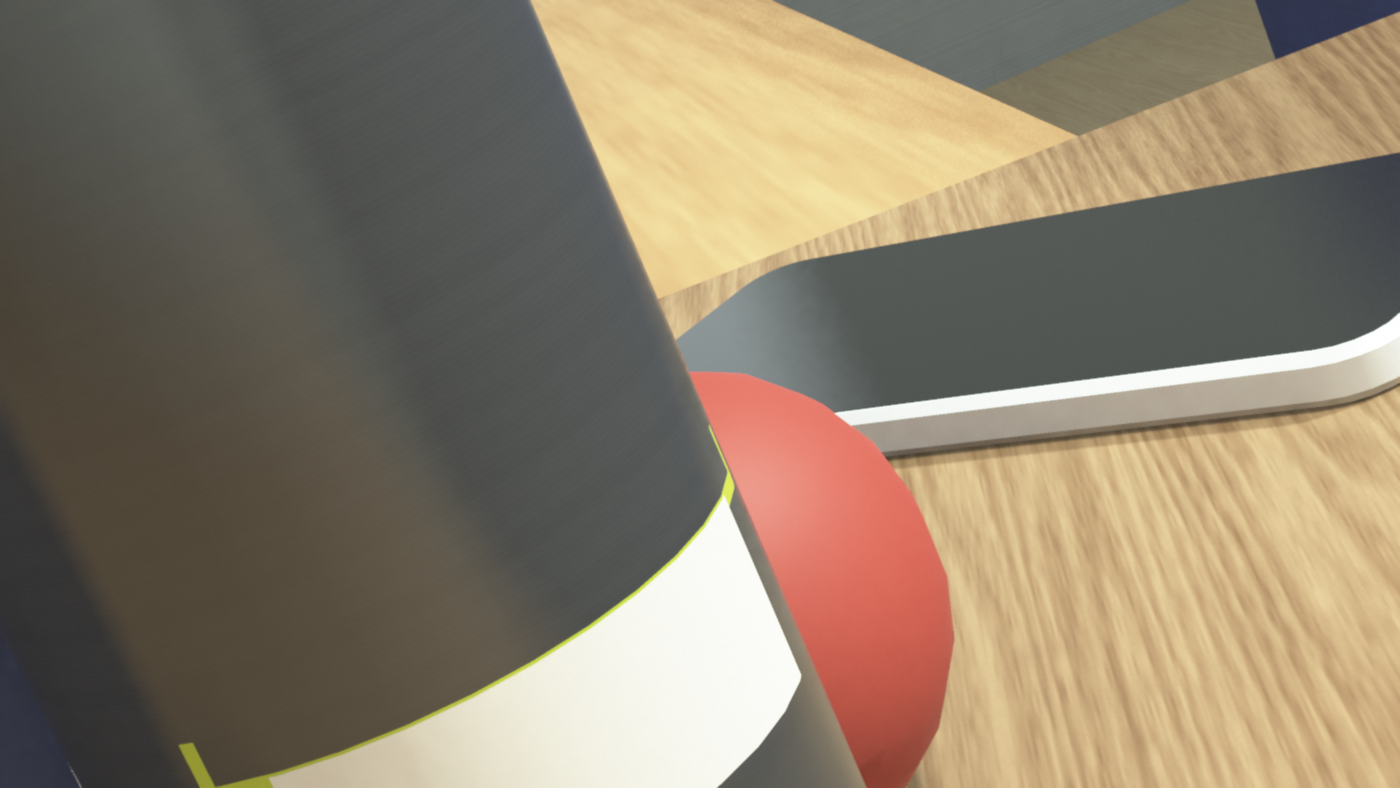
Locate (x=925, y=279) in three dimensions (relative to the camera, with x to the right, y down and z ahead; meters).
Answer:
(0.038, -0.019, 0.463)

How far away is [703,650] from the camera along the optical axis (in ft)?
0.62

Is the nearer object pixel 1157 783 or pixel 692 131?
pixel 1157 783

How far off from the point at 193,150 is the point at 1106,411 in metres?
0.23

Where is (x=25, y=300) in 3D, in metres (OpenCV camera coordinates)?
(-0.042, -0.006, 0.170)

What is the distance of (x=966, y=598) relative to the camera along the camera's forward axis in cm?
35.2

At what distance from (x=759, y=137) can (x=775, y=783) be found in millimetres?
488

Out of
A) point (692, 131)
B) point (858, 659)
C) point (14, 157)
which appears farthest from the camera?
point (692, 131)

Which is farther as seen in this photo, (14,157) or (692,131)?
(692,131)

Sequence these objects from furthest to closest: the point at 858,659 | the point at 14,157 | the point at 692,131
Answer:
the point at 692,131 > the point at 858,659 > the point at 14,157

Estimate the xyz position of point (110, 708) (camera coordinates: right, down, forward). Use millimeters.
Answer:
(-39, 21, 182)

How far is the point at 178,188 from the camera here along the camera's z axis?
16.7 cm

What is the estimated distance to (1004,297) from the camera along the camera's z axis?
1.430 ft

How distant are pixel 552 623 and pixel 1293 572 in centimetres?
16.2

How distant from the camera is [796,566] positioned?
273 mm

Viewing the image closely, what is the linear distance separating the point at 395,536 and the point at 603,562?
0.01m

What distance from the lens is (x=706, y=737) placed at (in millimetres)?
188

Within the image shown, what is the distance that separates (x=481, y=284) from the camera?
0.18 metres

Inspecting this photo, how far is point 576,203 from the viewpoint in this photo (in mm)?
186

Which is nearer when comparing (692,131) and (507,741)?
(507,741)

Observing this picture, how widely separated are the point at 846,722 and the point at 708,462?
8.7 cm

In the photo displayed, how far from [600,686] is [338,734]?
18 millimetres

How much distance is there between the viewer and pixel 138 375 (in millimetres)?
170
